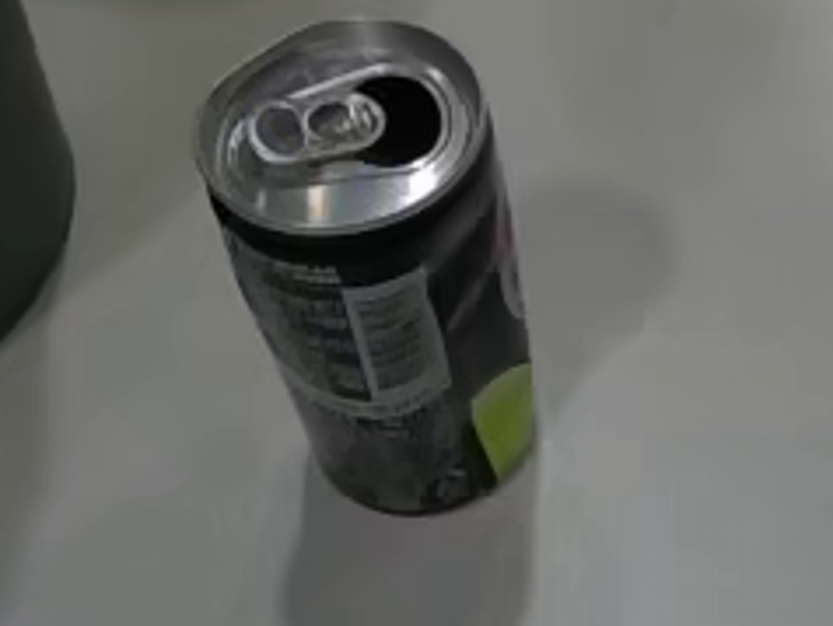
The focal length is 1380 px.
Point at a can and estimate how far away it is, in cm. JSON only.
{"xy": [369, 215], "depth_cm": 23.4}
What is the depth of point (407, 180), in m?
0.24
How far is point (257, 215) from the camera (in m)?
0.23
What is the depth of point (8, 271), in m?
0.35
